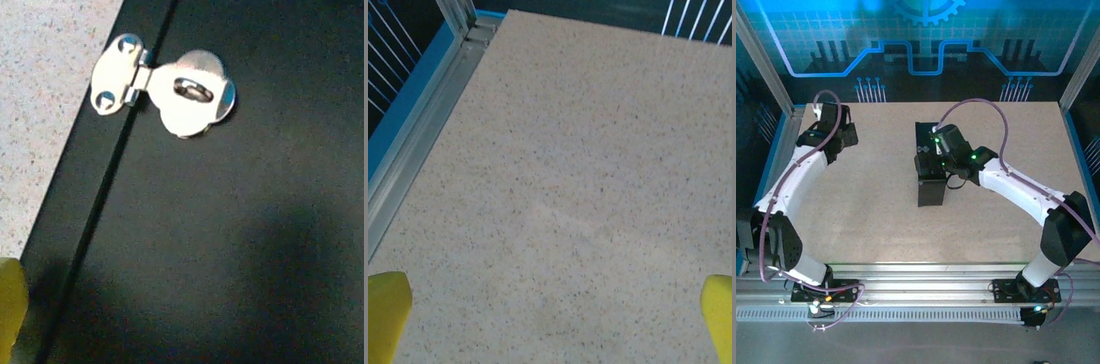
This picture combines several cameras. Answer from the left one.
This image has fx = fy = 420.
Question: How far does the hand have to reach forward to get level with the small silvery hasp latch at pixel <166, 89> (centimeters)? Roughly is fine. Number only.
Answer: 3

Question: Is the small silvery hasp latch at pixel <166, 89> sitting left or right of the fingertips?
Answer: left

